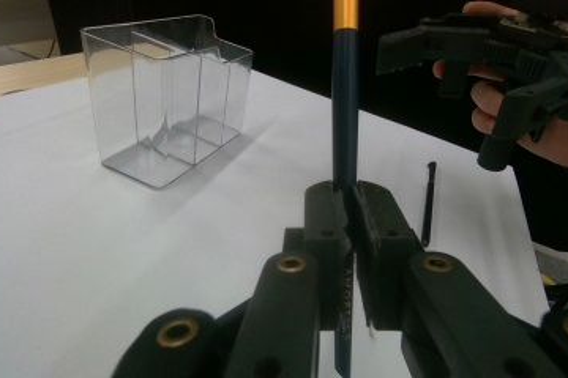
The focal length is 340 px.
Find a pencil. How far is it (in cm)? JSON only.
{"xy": [344, 101], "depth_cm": 9.1}
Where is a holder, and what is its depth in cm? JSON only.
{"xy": [168, 95], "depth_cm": 22.3}
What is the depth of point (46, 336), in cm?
16.1
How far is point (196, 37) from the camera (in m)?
0.306
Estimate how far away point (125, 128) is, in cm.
24.2
